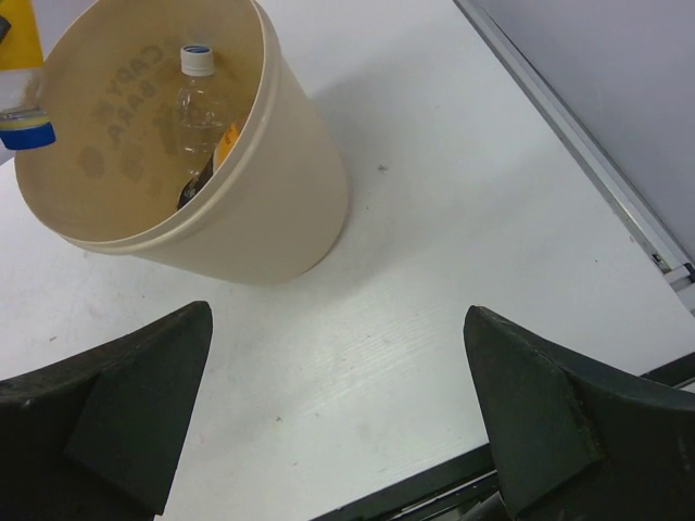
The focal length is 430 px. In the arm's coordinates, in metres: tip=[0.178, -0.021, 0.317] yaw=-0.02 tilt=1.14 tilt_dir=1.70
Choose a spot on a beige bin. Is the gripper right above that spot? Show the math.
Beige bin: at (102, 187)
Going straight down, the gripper lands at: (434, 349)
Offset right in the image ≈ -0.291 m
Offset up in the image ≈ 0.149 m
Image right, in the arm's axes = (cos(yaw), sin(yaw)) = (cos(-0.02), sin(-0.02)) = (1.000, -0.020)
Image up, in the arm's axes = (-sin(yaw), cos(yaw)) = (0.020, 1.000)
Move = offset right * image right + offset up * image up = -0.291 * (1.000, -0.020) + 0.149 * (0.020, 1.000) = (-0.288, 0.155) m
Target = tip + move = (0.178, -0.021) + (-0.288, 0.155) = (-0.110, 0.134) m
Distance to move = sqrt((-0.288)^2 + 0.155^2) = 0.327 m
Lined up (within 0.02 m)? 0.327 >= 0.02, so no
